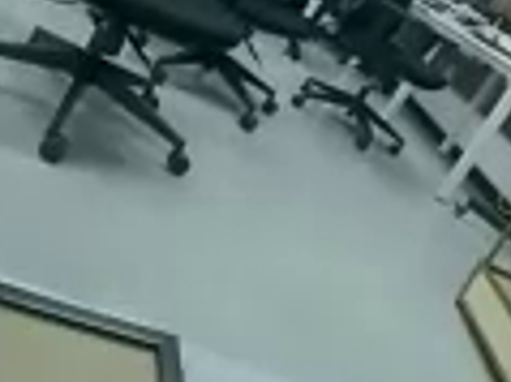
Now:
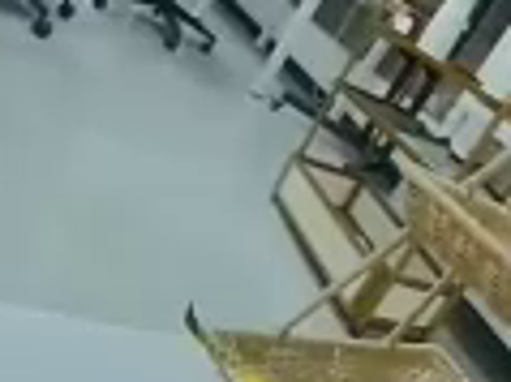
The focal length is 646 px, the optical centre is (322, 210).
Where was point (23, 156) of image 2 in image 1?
[231, 241]
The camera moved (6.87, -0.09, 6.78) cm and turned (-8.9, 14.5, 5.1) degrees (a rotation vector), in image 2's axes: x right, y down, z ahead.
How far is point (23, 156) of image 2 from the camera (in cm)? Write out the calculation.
Same point in image 1: (231, 241)
Lens distortion: too large to triangulate
Estimated depth ≈ 141.8 cm
